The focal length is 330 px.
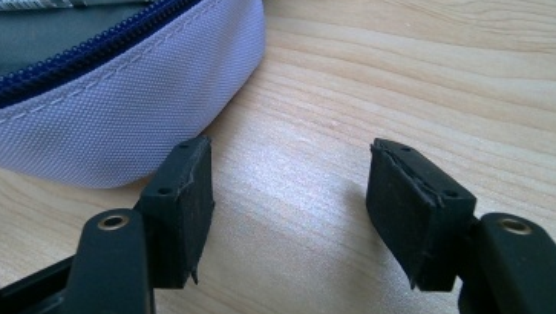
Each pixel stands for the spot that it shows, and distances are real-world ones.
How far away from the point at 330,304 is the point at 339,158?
0.05 meters

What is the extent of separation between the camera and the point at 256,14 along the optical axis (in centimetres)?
11.8

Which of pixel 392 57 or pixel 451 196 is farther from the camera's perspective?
pixel 392 57

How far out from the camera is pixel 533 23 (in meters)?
0.15

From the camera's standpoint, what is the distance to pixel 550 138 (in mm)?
124

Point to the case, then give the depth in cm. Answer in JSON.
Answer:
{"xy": [91, 114], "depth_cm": 7.1}

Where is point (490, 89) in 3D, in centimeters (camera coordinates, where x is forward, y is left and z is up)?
(13.4, -8.4, 2.7)

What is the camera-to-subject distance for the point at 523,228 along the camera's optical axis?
0.07 m

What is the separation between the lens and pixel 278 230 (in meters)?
0.10

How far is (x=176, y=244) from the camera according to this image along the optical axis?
66 mm

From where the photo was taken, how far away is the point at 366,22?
0.15 metres

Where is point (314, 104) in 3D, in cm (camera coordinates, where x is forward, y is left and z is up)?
(12.8, -1.4, 2.0)

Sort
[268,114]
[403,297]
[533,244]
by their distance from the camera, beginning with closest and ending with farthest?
[533,244]
[403,297]
[268,114]

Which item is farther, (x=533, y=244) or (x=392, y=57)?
(x=392, y=57)

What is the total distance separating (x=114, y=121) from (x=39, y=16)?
10.0 cm

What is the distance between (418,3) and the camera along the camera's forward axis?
0.522ft

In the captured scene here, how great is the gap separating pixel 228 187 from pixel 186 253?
43 mm

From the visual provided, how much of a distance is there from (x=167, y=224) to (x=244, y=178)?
4.9cm
